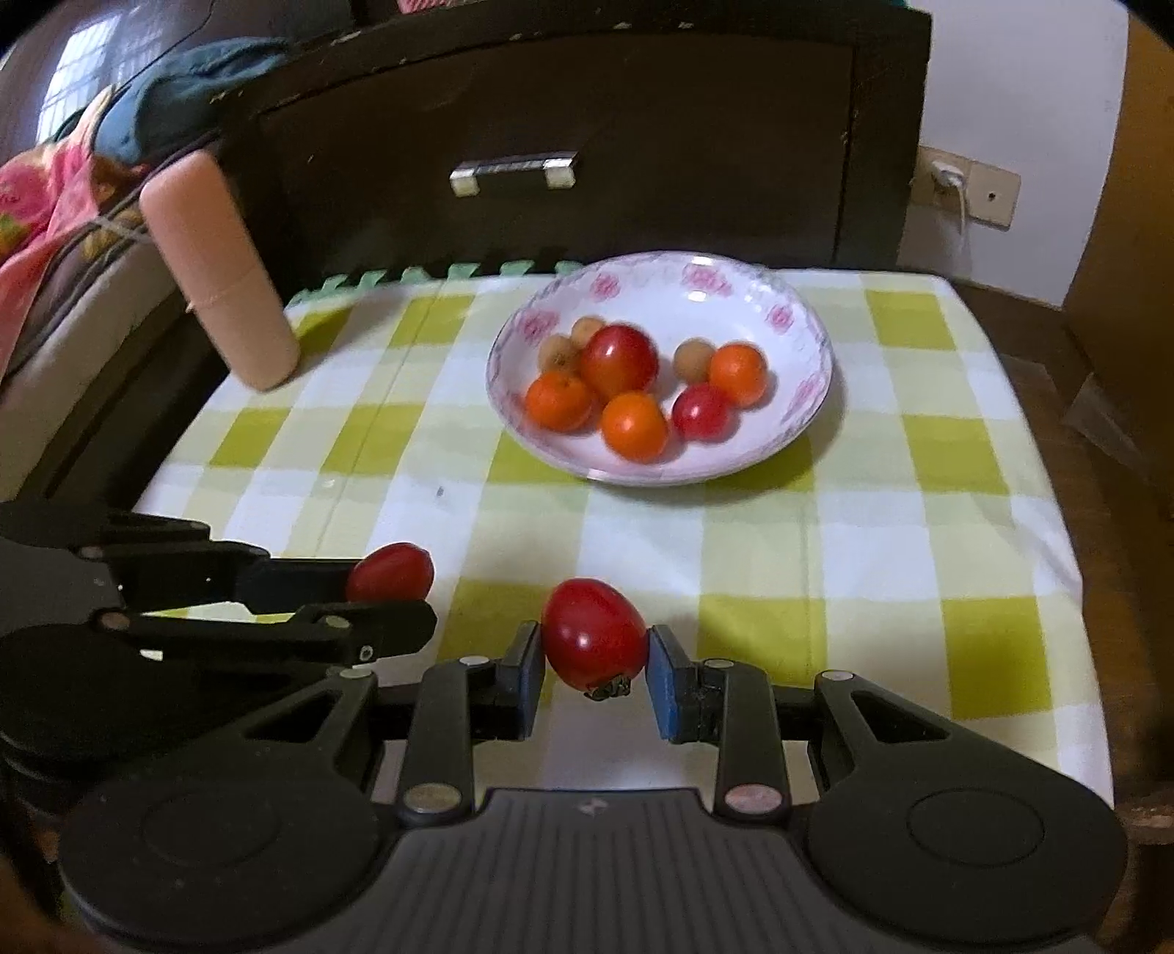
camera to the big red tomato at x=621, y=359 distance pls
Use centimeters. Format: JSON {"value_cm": 26.6}
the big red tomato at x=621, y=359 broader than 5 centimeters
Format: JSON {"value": false}
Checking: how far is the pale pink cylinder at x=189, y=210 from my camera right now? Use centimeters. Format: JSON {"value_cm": 23.0}
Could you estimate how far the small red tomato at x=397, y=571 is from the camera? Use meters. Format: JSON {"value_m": 0.179}
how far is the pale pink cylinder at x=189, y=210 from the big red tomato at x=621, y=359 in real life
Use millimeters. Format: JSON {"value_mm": 287}
